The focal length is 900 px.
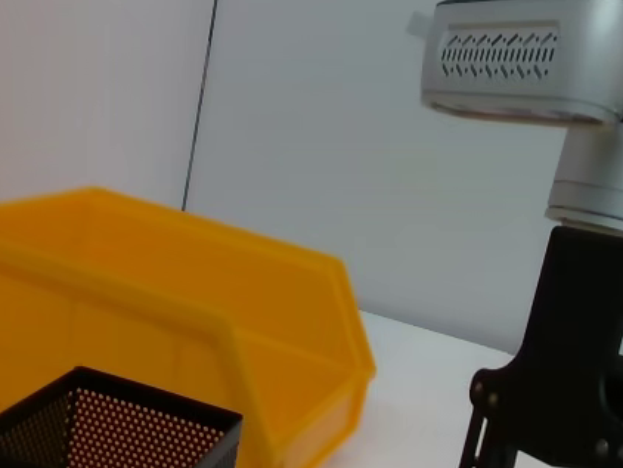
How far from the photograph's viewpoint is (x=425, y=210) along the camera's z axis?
809 mm

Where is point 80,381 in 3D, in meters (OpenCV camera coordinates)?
(-0.090, 0.058, 0.357)

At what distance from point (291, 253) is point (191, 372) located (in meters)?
0.129

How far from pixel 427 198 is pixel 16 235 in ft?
1.289

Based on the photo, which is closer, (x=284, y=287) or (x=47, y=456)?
(x=47, y=456)

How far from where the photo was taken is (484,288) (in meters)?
0.805

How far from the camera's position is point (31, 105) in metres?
0.640

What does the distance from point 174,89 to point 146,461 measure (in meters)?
0.515

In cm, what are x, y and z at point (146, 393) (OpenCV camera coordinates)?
(-6.3, 6.1, 34.9)

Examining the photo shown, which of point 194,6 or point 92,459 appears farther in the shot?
point 194,6

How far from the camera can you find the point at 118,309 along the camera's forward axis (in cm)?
43.5

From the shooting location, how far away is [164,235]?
565mm

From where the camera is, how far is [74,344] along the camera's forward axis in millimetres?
451

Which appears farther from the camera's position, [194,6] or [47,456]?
[194,6]

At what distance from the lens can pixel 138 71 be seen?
0.751 meters

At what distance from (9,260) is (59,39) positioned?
0.822 feet

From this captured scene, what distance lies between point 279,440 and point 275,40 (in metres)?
0.487

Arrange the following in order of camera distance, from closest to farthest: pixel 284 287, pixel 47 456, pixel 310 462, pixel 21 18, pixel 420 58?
pixel 47 456 < pixel 310 462 < pixel 284 287 < pixel 21 18 < pixel 420 58

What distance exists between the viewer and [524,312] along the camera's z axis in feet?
2.620

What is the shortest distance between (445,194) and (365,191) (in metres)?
0.074

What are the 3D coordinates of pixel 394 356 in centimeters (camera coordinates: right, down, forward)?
(6.7, 9.9, 72.7)

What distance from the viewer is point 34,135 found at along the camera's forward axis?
65.1 cm

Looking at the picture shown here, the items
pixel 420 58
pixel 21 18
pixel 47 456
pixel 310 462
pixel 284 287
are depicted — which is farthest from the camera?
pixel 420 58
